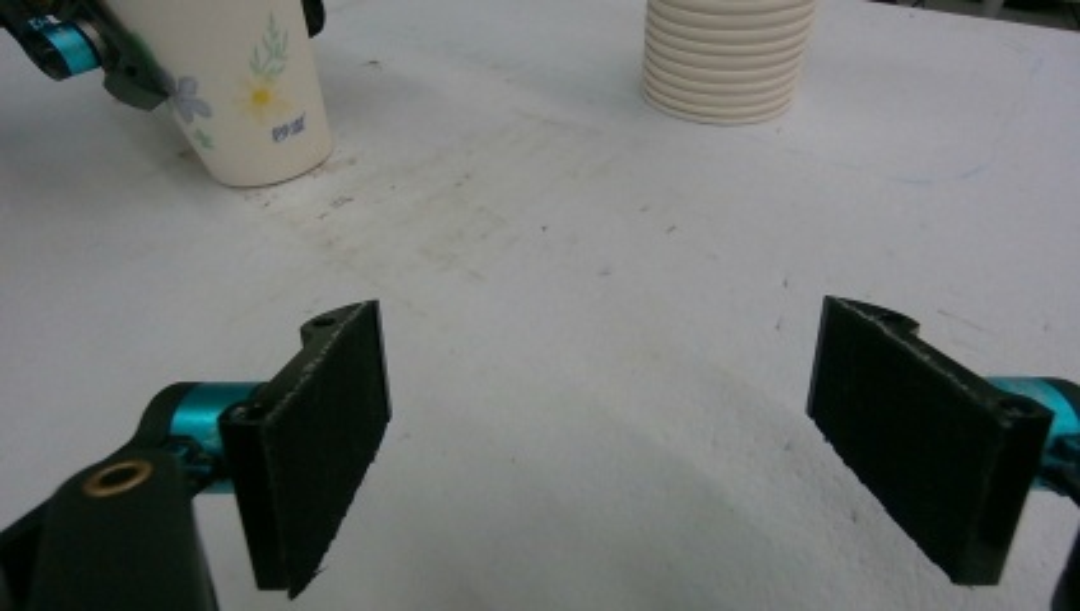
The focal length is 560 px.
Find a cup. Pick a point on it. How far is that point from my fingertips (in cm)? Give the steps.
Where the fingertips would meet: pixel (583, 337), depth ≈ 11.2 cm
Cup: pixel (724, 44), depth ≈ 22.4 cm
Forward = object depth − fingertip depth = 22.4 − 11.2 = 11.2 cm
Right of the fingertips ≈ 6.7 cm
Down from the fingertips ≈ -11.3 cm
Total distance = √(forward² + right² + down²) = √(11.2² + 6.7² + (-11.3)²) = 17.3 cm
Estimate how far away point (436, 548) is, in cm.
12.0
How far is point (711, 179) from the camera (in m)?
0.214
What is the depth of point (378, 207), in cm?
21.5
